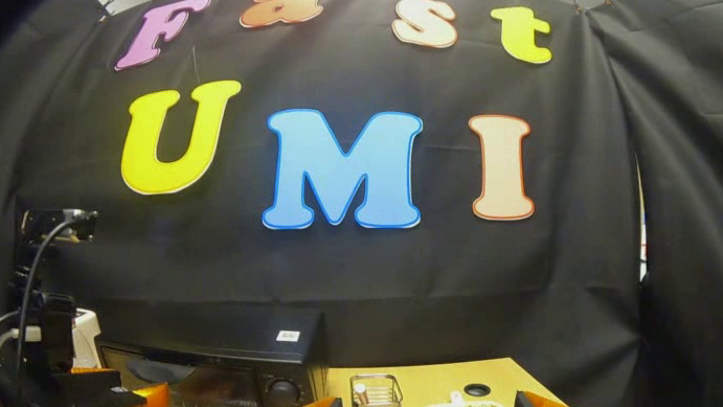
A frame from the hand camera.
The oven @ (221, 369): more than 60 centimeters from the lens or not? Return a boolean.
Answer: False
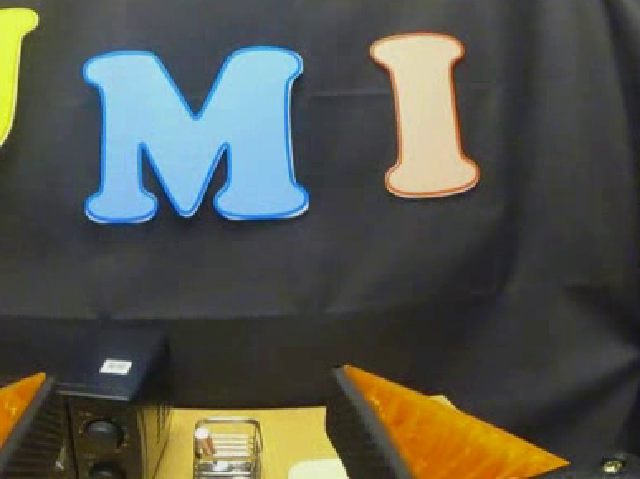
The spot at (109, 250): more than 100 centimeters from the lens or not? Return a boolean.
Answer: False
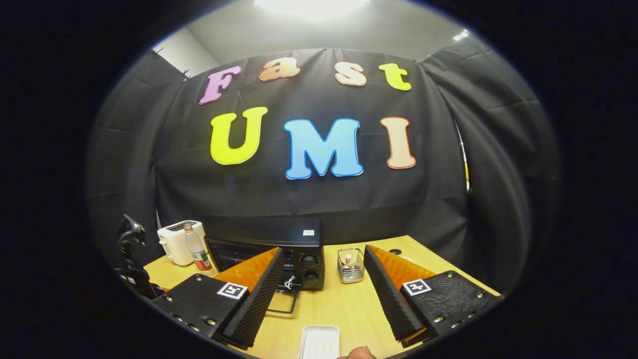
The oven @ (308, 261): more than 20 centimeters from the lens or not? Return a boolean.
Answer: True
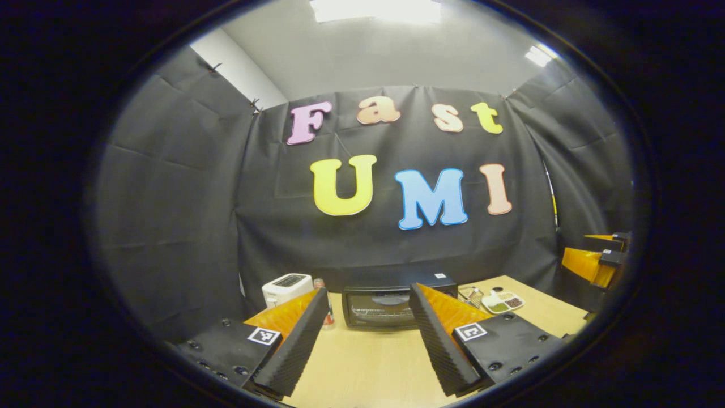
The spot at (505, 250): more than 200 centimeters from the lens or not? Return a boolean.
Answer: False
